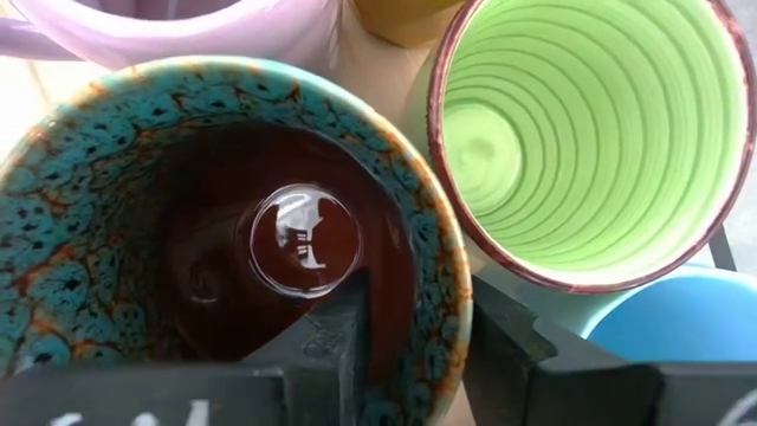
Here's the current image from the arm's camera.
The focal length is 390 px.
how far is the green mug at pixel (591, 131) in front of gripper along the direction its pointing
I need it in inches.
Something like 1.8 inches.

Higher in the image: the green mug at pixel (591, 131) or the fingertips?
In the image, the green mug at pixel (591, 131) appears higher than the fingertips.

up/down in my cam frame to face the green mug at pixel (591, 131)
Head up to aim at the green mug at pixel (591, 131).

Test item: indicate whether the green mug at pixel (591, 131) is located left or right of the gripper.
Right.

